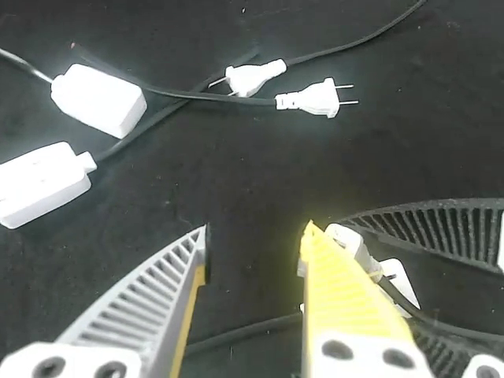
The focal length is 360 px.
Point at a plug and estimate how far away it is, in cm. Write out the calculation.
Location: (319, 100)
Edge pixels: (310, 85), (320, 114)
Span in the image = sqrt((320 - 310)^2 + (114 - 85)^2) = 31 px
Actual span: about 1.9 cm
Depth = focal length * actual span / span in the image = 360 * 1.9 / 31 = 22.1 cm
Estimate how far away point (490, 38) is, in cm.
26.5
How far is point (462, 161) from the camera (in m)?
0.23
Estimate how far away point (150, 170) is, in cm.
21.6
